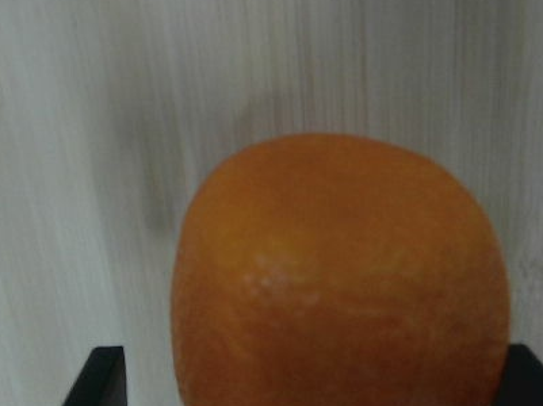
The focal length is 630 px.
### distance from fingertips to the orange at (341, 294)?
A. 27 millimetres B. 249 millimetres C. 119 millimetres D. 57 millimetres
D

